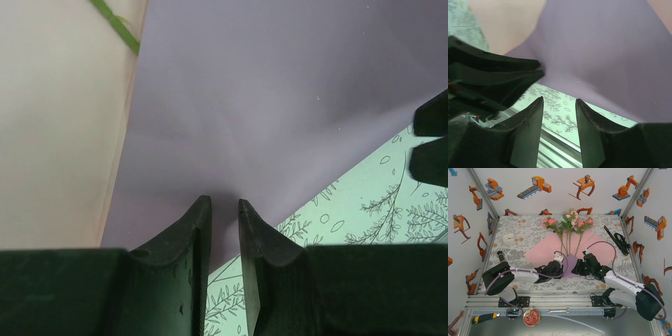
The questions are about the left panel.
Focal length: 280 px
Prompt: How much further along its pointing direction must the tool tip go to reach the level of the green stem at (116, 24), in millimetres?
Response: 60

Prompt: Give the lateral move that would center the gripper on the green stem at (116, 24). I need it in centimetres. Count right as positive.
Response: -5.4

